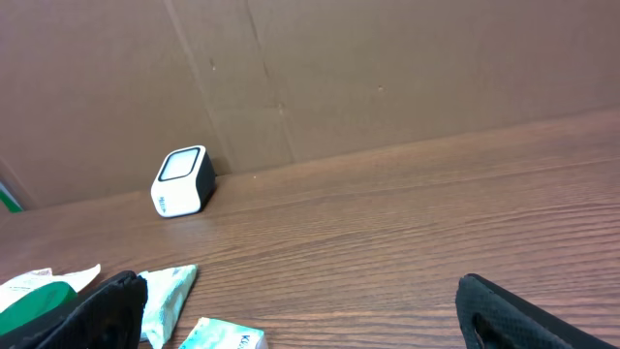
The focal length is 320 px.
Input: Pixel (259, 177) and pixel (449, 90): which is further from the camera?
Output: Pixel (259, 177)
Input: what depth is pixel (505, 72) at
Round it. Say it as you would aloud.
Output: Fifty-two centimetres
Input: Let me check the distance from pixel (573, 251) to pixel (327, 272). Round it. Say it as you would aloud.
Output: Twenty-four centimetres
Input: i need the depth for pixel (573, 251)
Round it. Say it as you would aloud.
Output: Thirty centimetres
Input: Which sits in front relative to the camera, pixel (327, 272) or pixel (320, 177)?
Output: Pixel (327, 272)
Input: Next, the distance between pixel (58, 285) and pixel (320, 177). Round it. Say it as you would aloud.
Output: Thirty-nine centimetres
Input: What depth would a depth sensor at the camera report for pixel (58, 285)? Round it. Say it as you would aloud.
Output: Thirty-two centimetres
